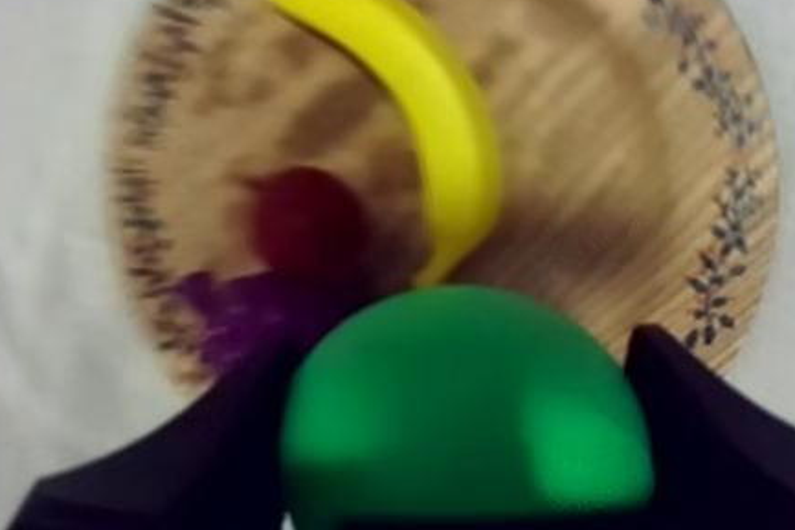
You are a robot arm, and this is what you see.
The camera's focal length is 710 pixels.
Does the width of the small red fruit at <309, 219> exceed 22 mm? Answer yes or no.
yes
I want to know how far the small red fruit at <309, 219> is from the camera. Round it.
30 cm
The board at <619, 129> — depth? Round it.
31 cm
